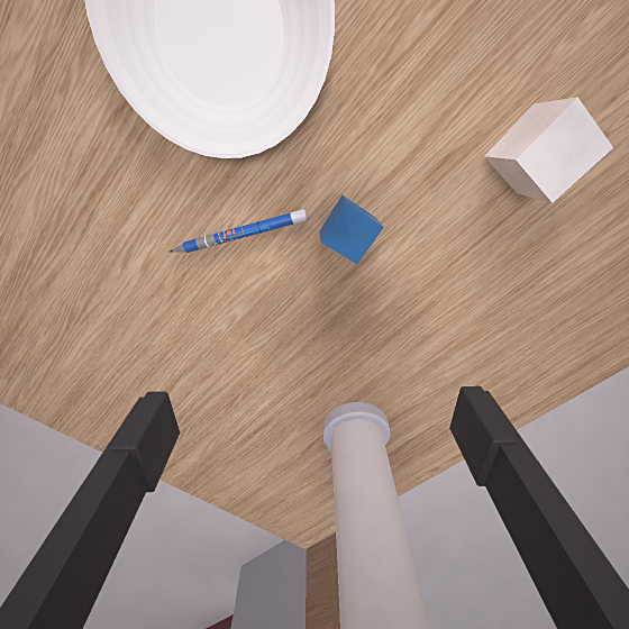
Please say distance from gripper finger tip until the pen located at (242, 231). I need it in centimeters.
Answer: About 22.9 cm straight-line.
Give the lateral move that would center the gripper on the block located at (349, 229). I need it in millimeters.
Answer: Close to 32 mm right.
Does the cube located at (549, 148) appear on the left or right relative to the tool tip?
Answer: The answer is right.
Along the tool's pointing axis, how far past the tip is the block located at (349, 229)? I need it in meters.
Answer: Looks like 0.191 m.
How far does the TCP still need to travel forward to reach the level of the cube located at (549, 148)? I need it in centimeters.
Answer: About 18.0 cm along the axis.
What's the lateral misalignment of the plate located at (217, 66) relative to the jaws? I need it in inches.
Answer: Looks like 2.9 in left.
